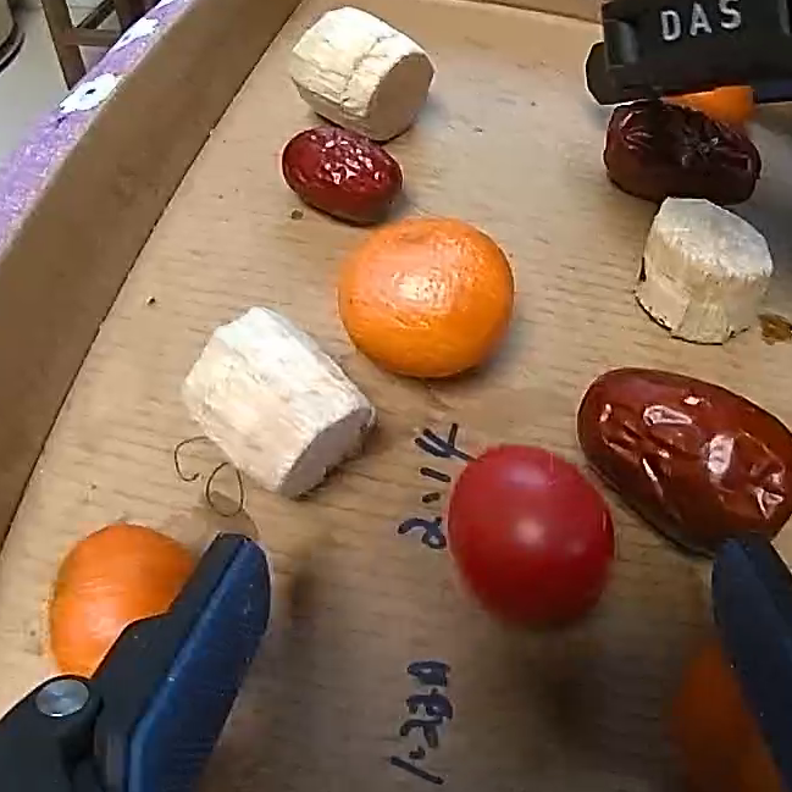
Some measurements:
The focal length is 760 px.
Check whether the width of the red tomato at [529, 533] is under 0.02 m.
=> No.
